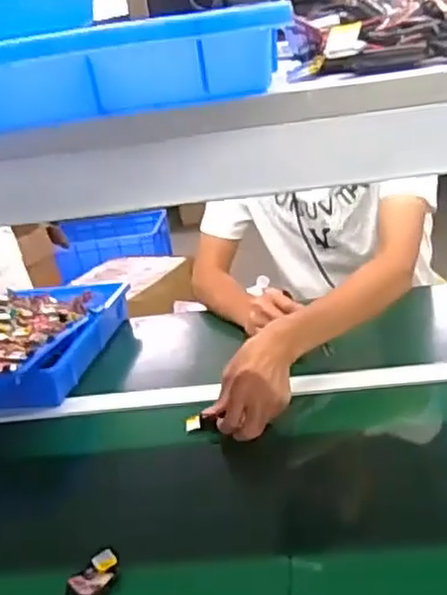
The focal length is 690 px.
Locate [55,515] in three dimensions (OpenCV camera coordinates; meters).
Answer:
(-0.299, 0.389, 1.210)

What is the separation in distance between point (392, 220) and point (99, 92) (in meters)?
0.655

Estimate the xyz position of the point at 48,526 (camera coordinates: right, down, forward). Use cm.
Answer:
(-31.2, 40.8, 120.8)

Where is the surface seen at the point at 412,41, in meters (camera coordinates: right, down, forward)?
(0.107, -0.144, 0.398)

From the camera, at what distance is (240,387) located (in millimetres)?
796

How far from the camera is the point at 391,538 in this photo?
1297 millimetres

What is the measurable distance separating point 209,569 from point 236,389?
0.245m

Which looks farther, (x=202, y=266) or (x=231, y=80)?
(x=202, y=266)

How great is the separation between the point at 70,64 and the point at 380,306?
659 mm

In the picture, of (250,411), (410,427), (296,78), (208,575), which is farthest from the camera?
(410,427)

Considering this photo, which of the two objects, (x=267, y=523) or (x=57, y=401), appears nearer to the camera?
(x=57, y=401)

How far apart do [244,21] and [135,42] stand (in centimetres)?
5.8

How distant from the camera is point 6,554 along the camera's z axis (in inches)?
46.87

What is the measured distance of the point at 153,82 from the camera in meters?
0.386

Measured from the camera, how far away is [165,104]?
394 millimetres

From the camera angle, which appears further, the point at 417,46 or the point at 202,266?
the point at 202,266

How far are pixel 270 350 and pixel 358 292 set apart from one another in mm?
177

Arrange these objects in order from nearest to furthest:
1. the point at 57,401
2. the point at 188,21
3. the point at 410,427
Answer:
the point at 188,21, the point at 57,401, the point at 410,427

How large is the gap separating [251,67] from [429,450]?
3.430 ft

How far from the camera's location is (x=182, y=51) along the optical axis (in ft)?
1.232

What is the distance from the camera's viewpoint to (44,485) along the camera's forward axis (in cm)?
118.8

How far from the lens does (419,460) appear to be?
1.279 m

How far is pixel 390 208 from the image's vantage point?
97.3 cm
